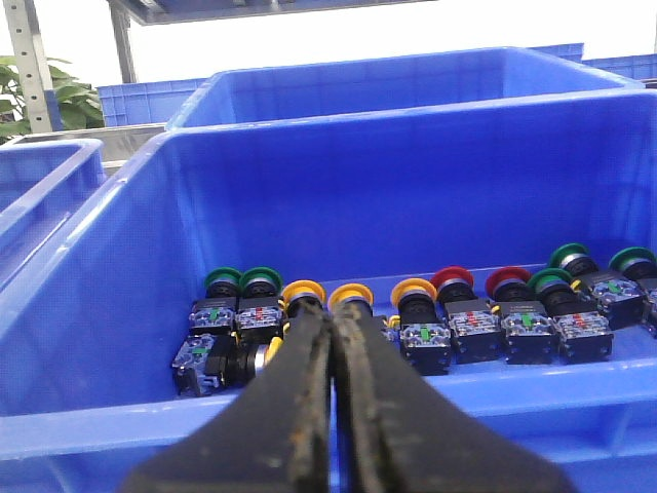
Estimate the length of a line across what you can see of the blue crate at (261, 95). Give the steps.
Real size: about 42.9 cm
Edge pixels: (187, 101), (584, 66)
Size in the image = sqrt((584 - 187)^2 + (101 - 66)^2) = 399 px
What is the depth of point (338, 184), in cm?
43.8
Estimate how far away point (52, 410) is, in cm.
21.3
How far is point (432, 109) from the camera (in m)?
0.421
